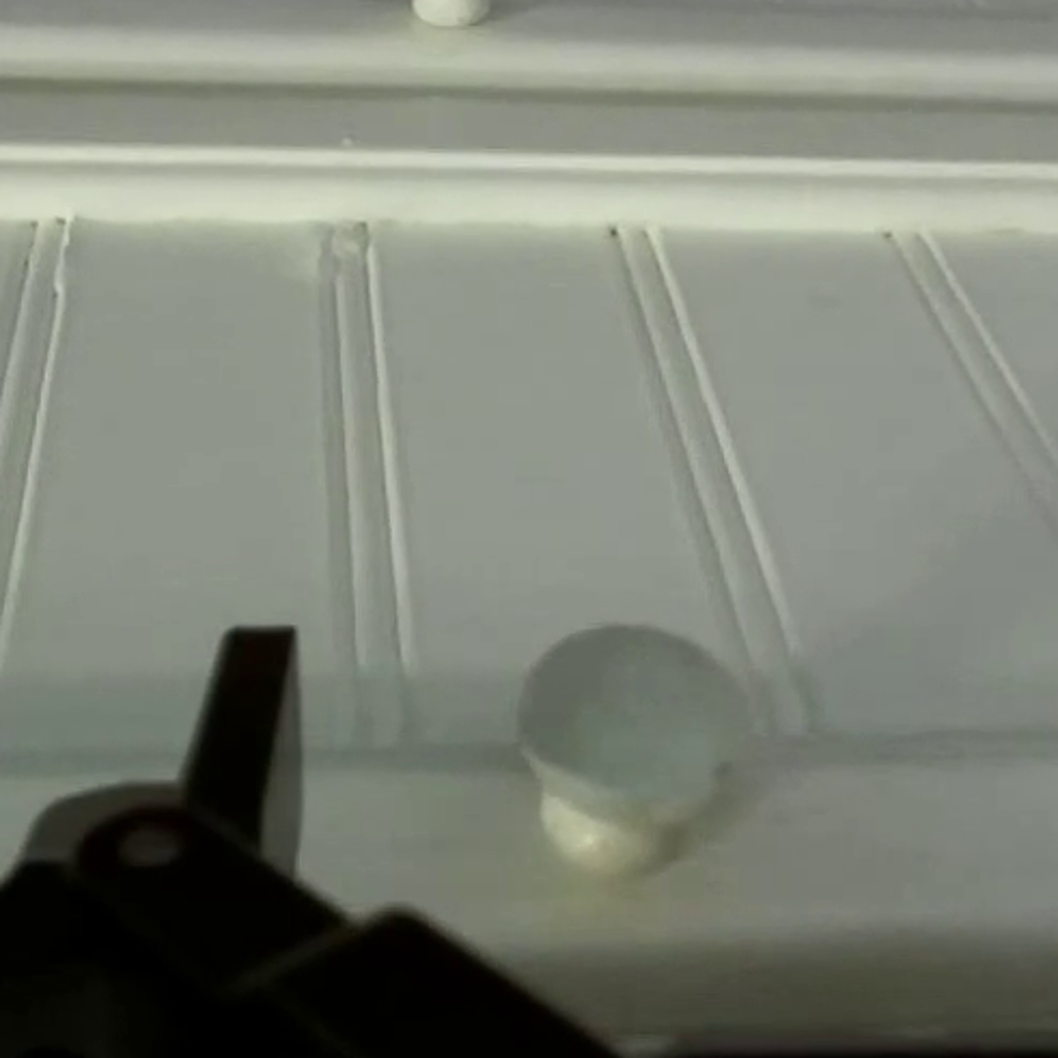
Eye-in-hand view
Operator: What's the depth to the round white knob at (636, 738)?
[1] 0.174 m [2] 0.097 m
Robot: 1
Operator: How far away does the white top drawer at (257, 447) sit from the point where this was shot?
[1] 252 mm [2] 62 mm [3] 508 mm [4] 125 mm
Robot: 1
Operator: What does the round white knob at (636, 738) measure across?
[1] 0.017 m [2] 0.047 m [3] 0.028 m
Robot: 3
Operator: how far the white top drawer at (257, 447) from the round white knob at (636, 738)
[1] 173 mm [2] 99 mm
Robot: 2
